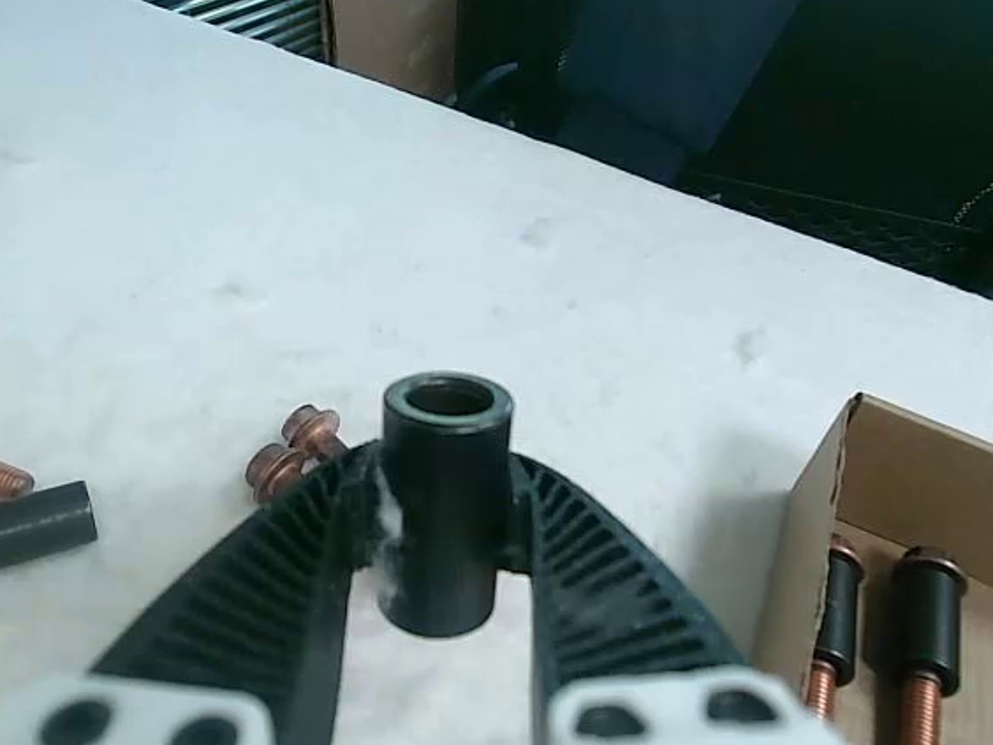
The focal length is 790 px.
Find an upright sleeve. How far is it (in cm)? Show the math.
Position in the image: (448, 518)
Endpoints: (433, 635), (454, 372)
Span in the image = √((454 - 433)² + (635 - 372)²) = 264 px
Actual span ≈ 4.3 cm
Distance = focal length × actual span / span in the image = 790 × 4.3 / 264 = 12.9 cm
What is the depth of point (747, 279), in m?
0.395
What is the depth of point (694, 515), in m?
0.272
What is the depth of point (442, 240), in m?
0.378
